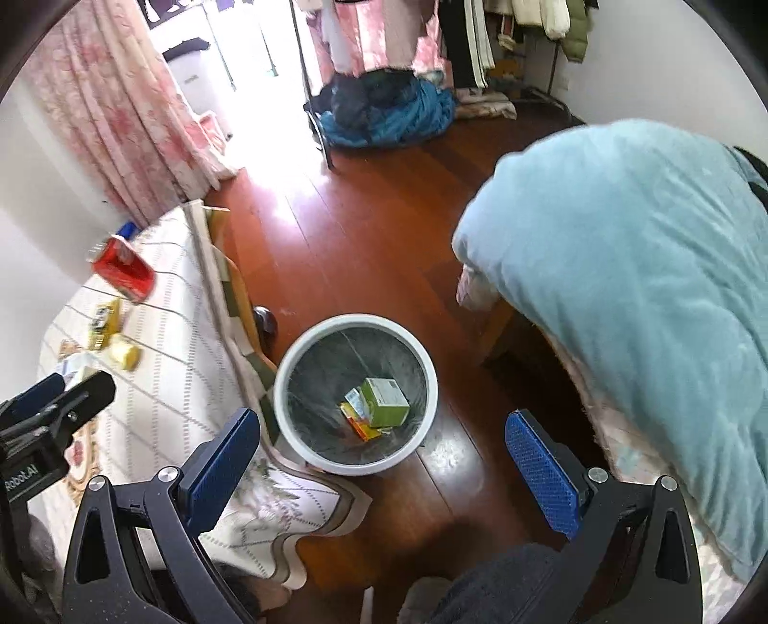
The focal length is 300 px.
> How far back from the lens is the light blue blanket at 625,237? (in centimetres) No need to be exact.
19 cm.
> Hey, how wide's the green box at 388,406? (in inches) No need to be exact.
3 in.
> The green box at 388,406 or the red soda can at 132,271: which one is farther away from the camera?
The green box.
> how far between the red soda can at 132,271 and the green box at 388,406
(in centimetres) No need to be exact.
48 cm.
